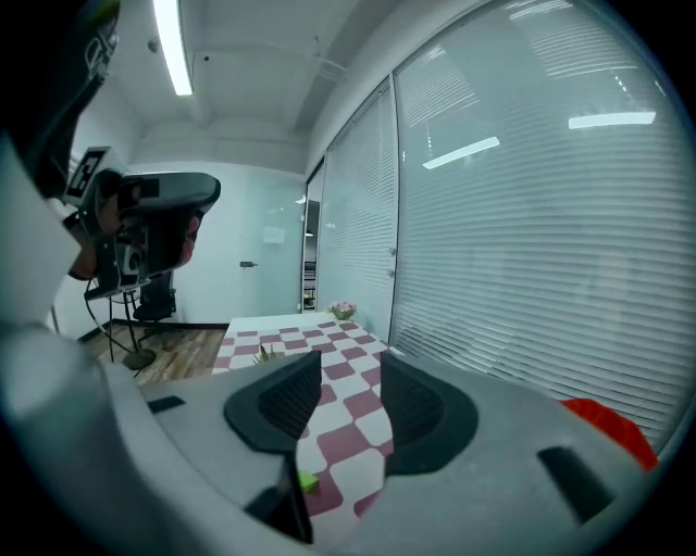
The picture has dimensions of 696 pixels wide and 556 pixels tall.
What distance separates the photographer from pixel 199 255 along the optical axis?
1792 millimetres

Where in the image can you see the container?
(609, 427)

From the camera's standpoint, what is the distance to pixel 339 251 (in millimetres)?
1207

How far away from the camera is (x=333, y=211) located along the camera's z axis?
1335 mm

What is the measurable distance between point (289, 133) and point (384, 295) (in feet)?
10.38

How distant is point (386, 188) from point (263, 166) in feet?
7.85

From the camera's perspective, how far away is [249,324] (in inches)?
26.28

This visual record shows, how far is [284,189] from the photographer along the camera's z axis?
221.2 centimetres

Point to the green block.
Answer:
(307, 480)

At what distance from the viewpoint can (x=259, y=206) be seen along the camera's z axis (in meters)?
2.07

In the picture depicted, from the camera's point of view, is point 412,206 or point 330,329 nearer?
point 412,206

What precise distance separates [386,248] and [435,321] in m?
0.40

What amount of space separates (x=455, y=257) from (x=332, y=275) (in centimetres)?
97.5

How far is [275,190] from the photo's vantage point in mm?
2153

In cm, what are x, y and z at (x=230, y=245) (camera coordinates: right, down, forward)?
(-164.2, -38.6, 194.7)

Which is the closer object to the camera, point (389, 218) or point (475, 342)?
point (475, 342)

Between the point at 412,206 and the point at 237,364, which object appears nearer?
the point at 237,364

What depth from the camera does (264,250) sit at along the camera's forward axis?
215.3cm

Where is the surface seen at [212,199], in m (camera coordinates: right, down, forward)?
(-0.127, -0.070, 0.118)
